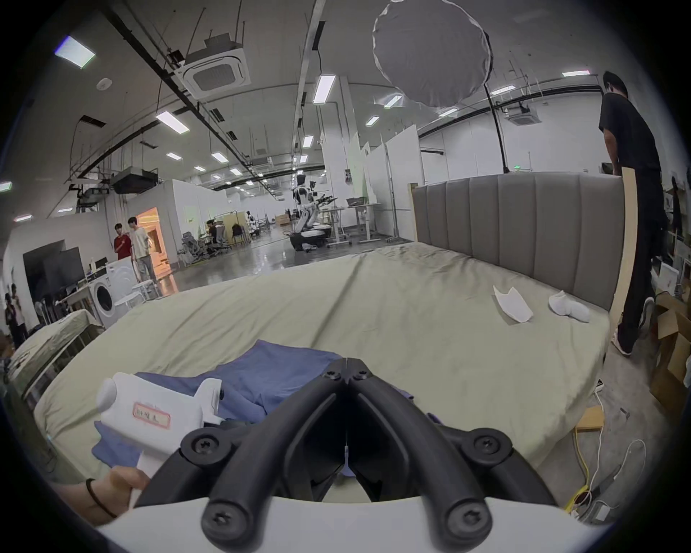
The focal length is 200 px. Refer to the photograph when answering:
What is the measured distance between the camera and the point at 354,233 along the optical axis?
17.100ft

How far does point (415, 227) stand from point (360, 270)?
0.58 meters

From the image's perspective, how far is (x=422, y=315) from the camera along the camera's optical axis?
1.481 ft

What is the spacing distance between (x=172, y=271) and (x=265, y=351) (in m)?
7.05

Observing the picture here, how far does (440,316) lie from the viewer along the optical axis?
0.44 metres

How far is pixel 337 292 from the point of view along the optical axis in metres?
0.66

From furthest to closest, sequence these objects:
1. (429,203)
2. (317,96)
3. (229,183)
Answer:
(229,183), (317,96), (429,203)

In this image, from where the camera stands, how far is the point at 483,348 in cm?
30.5

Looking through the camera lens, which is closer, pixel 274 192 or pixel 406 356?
pixel 406 356

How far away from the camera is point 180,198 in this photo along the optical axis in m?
5.14

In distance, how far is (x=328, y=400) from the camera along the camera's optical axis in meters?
0.08

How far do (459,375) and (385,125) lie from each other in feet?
27.08

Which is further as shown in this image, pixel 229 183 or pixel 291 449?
pixel 229 183

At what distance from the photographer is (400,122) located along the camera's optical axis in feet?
20.31

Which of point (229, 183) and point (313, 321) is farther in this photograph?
point (229, 183)

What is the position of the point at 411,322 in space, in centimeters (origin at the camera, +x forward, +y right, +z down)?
(43.4, 14.8, 10.2)

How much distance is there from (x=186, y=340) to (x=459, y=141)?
9094 mm

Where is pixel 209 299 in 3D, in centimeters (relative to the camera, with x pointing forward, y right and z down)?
(77.6, -60.0, 9.7)

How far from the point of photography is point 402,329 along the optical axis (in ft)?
1.37

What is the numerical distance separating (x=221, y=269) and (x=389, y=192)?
149.32 inches

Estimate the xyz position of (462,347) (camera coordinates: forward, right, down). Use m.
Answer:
(0.324, 0.215, 0.131)

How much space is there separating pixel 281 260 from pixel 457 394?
3734 mm

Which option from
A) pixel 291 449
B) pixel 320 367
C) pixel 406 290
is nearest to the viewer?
pixel 291 449
